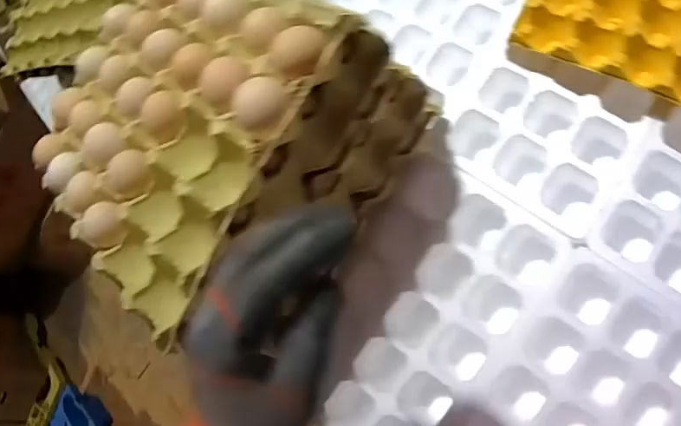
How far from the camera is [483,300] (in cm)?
52.5

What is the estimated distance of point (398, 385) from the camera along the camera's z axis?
506mm

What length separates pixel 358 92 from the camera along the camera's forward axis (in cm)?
39.9

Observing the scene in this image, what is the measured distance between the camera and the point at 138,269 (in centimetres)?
39.5

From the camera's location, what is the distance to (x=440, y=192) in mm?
528

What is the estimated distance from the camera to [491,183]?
50.2cm

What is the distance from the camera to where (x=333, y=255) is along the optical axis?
0.791 ft
